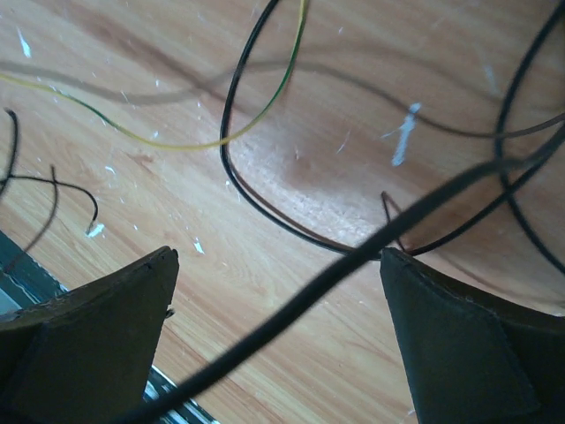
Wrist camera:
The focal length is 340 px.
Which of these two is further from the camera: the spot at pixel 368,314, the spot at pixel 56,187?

spot at pixel 56,187

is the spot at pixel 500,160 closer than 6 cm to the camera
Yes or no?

no

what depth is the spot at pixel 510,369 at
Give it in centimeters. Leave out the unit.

6.6

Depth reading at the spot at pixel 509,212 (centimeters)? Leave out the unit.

13.0

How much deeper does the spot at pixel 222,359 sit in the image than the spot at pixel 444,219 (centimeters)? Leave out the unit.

11.9

